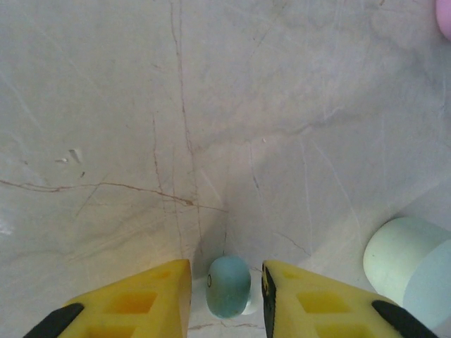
Input: How far into the scene is the teal earbud at x=228, y=286, counting from the camera?
Output: 89mm.
Input: How wide is the teal earbud at x=228, y=286, for grasping purposes?
Output: 14mm.
Input: Report the depth value at the table at x=211, y=105.
Output: 79mm.
Input: distance the teal earbud at x=228, y=286 and the table at x=211, y=105
Output: 57mm.
